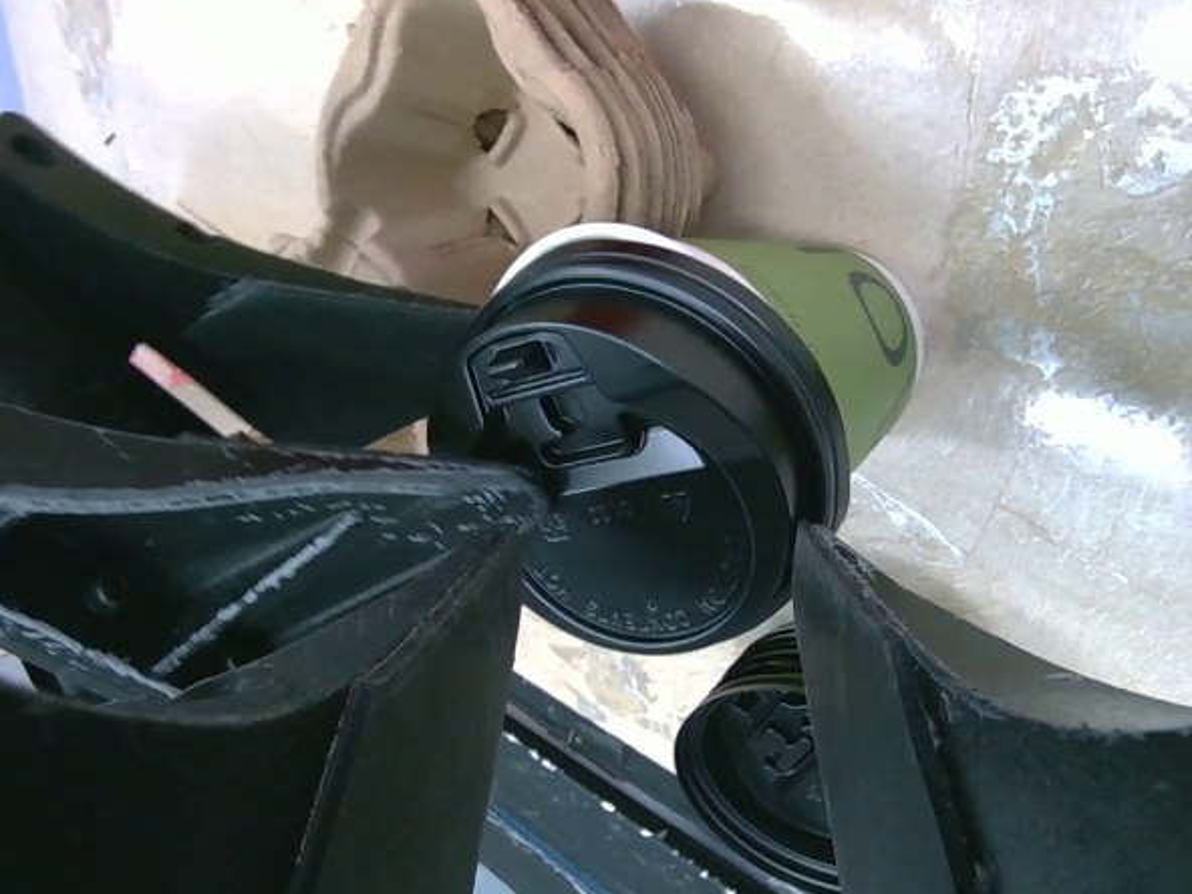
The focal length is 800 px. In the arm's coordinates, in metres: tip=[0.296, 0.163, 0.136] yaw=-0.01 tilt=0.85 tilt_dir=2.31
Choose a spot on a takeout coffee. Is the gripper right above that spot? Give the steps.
Takeout coffee: at (806, 353)
Going straight down, the gripper lands at: (657, 536)
Offset right in the image ≈ 0.019 m
Offset up in the image ≈ 0.034 m
Image right, in the arm's axes = (cos(yaw), sin(yaw)) = (cos(-0.01), sin(-0.01)) = (1.000, -0.010)
Image up, in the arm's axes = (-sin(yaw), cos(yaw)) = (0.010, 1.000)
Move = offset right × image right + offset up × image up = 0.019 × (1.000, -0.010) + 0.034 × (0.010, 1.000) = (0.019, 0.034) m
Goal = tip + move = (0.296, 0.163) + (0.019, 0.034) = (0.315, 0.197) m
Length of the move = √(0.019² + 0.034²) = 0.039 m
Lined up (within 0.02 m)? 0.039 ≥ 0.02, so no
